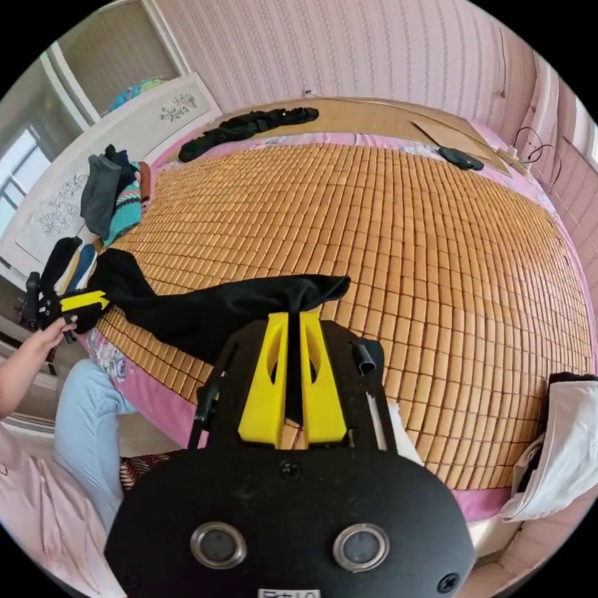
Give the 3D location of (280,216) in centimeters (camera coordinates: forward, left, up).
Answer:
(40.2, 3.8, 17.4)

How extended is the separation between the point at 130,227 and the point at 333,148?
74.7 cm

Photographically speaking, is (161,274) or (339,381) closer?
(339,381)

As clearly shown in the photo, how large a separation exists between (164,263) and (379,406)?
51.3 cm

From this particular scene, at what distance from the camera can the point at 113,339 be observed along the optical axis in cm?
34.5

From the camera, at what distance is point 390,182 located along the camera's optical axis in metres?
0.397

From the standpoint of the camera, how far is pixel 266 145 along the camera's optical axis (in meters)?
0.608

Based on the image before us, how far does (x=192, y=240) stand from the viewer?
1.404ft

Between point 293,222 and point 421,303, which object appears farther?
point 293,222

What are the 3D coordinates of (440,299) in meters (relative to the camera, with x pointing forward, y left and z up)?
(0.261, -0.216, 0.003)

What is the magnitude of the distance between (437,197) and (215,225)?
1.691ft

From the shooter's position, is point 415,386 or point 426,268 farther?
point 426,268

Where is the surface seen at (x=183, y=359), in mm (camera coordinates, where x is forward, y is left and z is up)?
(294, 196, -100)

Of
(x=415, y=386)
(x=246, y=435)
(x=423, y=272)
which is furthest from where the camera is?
(x=423, y=272)

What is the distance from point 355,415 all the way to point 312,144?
0.728 m

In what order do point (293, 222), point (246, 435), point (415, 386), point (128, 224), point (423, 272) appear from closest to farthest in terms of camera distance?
point (246, 435), point (415, 386), point (423, 272), point (293, 222), point (128, 224)

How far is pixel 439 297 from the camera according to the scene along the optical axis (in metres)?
0.265

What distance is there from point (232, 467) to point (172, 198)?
78.0 centimetres

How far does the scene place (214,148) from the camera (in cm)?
71.9

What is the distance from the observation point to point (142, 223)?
54.7cm

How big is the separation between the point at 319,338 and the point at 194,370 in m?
0.277

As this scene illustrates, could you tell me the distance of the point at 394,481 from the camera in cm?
3.6

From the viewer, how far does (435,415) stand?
0.194 meters
